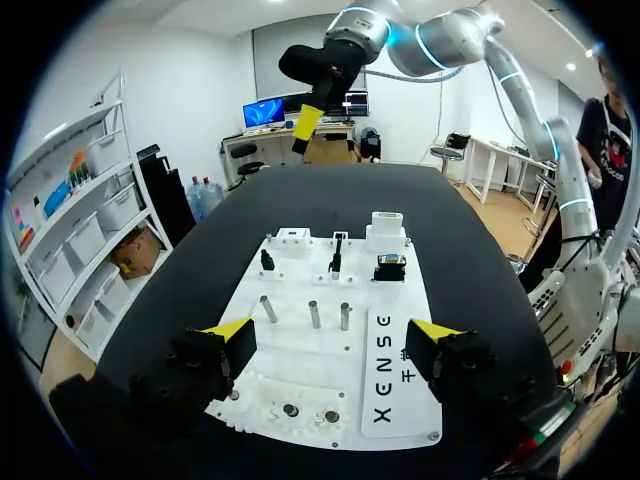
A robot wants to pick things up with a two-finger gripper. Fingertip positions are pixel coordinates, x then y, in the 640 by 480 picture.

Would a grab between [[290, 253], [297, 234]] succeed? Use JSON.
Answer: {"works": true}

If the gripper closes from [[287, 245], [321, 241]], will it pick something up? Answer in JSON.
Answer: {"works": false, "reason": "finger_hits_object"}

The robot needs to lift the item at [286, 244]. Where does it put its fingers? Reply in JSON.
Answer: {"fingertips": [[274, 241], [315, 245]]}

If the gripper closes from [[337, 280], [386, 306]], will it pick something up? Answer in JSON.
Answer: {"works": false, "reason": "misses"}

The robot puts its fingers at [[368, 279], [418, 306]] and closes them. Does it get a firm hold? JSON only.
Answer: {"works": false, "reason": "slips"}

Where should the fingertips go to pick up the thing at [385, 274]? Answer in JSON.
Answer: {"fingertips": [[361, 282], [413, 271]]}

